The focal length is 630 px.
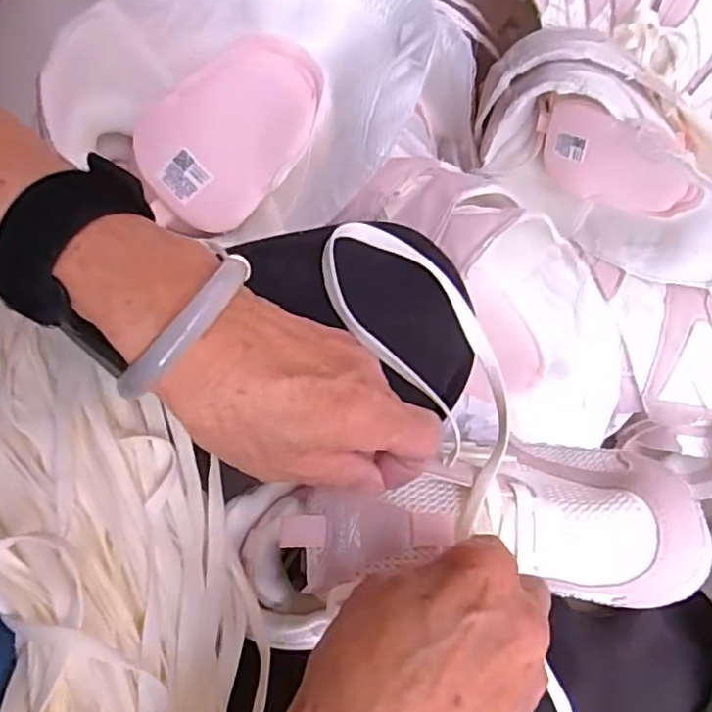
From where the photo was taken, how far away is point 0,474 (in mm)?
280

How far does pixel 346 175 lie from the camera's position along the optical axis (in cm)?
37.5

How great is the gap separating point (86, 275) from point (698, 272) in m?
0.445

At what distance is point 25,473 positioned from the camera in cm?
28.1

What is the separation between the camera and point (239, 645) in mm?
301

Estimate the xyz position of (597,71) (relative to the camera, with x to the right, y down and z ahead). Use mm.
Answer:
(162, -189, 433)

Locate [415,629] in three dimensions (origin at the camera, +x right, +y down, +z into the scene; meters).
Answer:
(0.019, 0.087, 0.196)

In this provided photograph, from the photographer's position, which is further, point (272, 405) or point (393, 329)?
point (393, 329)

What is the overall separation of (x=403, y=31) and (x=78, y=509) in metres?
0.313

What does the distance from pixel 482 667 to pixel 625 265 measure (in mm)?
409

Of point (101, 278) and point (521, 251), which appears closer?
point (101, 278)

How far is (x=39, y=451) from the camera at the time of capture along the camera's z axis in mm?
282

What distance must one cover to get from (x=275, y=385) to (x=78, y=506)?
0.405ft

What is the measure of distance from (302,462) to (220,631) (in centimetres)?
11.2

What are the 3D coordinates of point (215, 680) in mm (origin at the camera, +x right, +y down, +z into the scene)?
(-65, 151, 286)

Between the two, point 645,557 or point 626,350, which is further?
point 626,350

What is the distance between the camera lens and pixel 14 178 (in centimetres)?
21.4

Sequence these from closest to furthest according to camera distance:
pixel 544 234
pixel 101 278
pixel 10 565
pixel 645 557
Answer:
1. pixel 101 278
2. pixel 10 565
3. pixel 645 557
4. pixel 544 234

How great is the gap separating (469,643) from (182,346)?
0.136 metres

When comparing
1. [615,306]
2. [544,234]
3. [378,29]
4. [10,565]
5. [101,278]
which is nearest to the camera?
[101,278]

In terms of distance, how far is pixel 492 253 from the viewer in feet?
1.576

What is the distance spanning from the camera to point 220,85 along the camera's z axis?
39.2 cm

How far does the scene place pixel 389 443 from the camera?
0.818 ft
